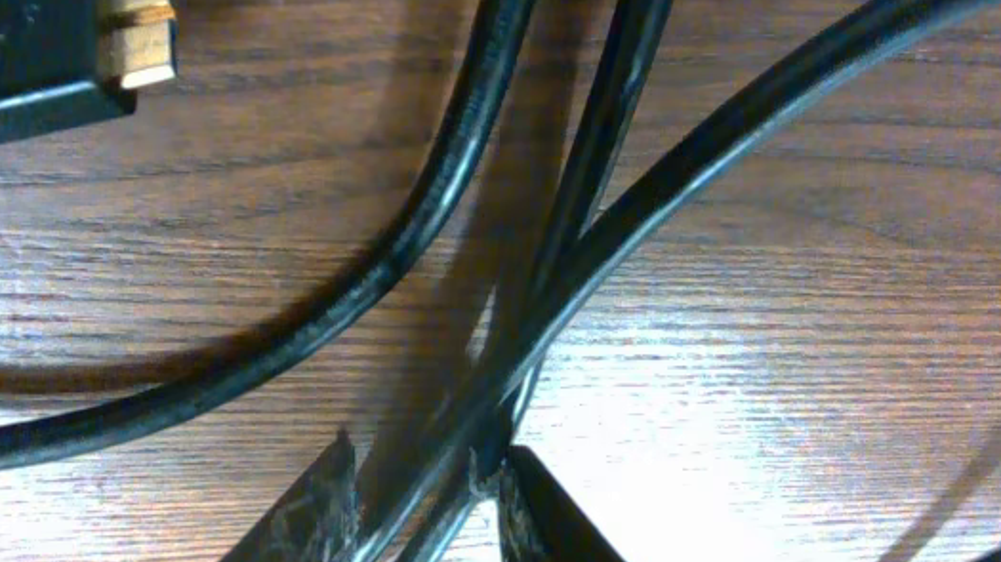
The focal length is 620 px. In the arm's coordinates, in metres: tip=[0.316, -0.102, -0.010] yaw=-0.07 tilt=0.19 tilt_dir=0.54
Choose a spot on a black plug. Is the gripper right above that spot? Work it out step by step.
Black plug: pixel (25, 58)
Spot straight below the gripper: (433, 469)
Error right in the image ~ -0.043 m
Error up in the image ~ 0.061 m
Image right, in the arm's axes = (cos(yaw), sin(yaw)) = (cos(-0.07), sin(-0.07)) = (0.998, -0.070)
Image up, in the arm's axes = (-sin(yaw), cos(yaw)) = (0.070, 0.998)
Move = error right * image right + error up * image up = -0.043 * (0.998, -0.070) + 0.061 * (0.070, 0.998) = (-0.039, 0.064) m
New position = tip + move = (0.316, -0.102) + (-0.039, 0.064) = (0.277, -0.038) m
Length of the move = sqrt((-0.039)**2 + 0.064**2) = 0.075 m
Lined up (within 0.02 m)? 0.075 >= 0.02, so no
